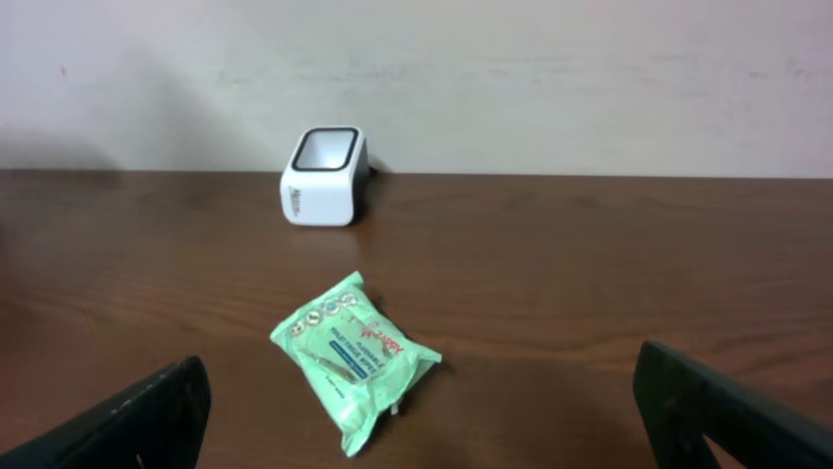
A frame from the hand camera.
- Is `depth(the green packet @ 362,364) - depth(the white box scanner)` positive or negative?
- Negative.
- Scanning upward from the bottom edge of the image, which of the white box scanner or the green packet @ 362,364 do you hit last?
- The white box scanner.
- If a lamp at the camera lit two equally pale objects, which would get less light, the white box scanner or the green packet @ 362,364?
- The white box scanner.
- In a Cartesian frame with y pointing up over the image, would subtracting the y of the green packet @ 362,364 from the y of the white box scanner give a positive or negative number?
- Positive.
